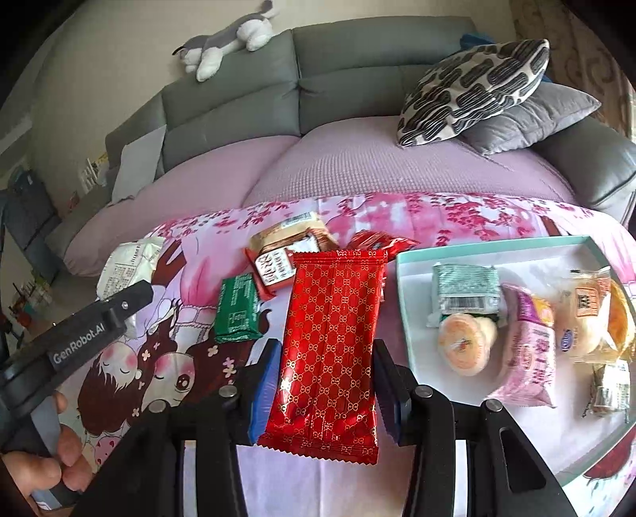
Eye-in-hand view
Is the cartoon-printed pink cloth located at <167, 350> farther from the camera than the grey sofa located at <358, 72>? (yes/no)
no

How far from the camera would you say the crumpled red wrapper located at <378, 241> is? Measure in inches. Answer in a sentence.
Its depth is about 8.4 in.

Compute the depth of the brown-and-red bag located at <282, 255> in camera coordinates. Measure in inches. Tell me briefly.
Around 9.6 in.

closer to camera: the pink-purple pouch located at <525, 358> or the grey-green foil packet located at <465, 286>? Answer in a sentence.
It looks like the pink-purple pouch is nearer.

Depth-wise, which is further back, point <317, 405> or the dark green packet located at <239, 310>? Answer in a sentence.
It's the dark green packet located at <239, 310>.

Which lies at a shorter distance from the camera: point <327, 95> or point <155, 362>? Tell me briefly.
point <155, 362>

Order point <198, 249> and point <311, 325> by distance to the camera: which is closest? Tell me briefly.
Should be point <311, 325>.

